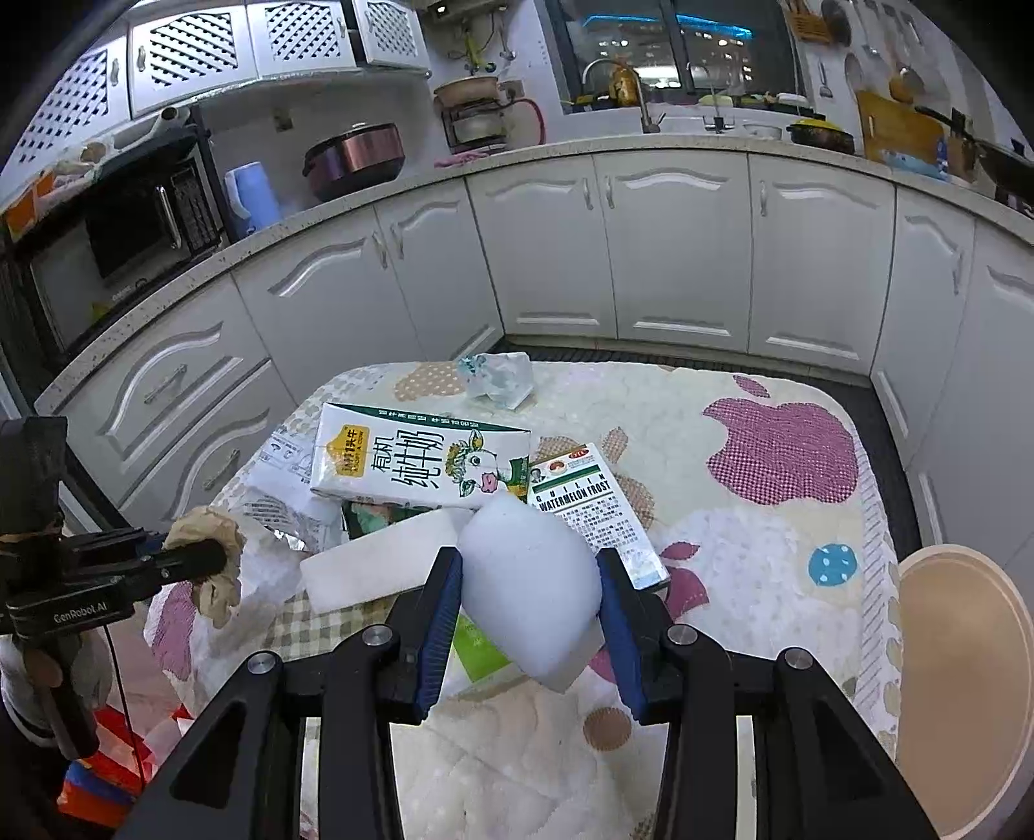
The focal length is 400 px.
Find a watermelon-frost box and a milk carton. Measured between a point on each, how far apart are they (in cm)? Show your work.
Watermelon-frost box: at (592, 504), depth ≈ 20.8 cm
Milk carton: at (421, 462), depth ≈ 20.6 cm
Difference across the image ≈ 9.3 cm
Depth difference = 20.8 - 20.6 = 0.2 cm
Distance = √(difference across the image² + depth difference²) = √(9.3² + 0.2²) = 9.3 cm
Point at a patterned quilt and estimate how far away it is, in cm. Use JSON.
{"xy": [776, 530], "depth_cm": 19.7}
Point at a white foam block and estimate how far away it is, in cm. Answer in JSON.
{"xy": [527, 582], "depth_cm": 11.1}
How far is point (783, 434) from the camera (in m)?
0.250
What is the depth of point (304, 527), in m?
0.240
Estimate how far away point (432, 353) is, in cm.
119.7
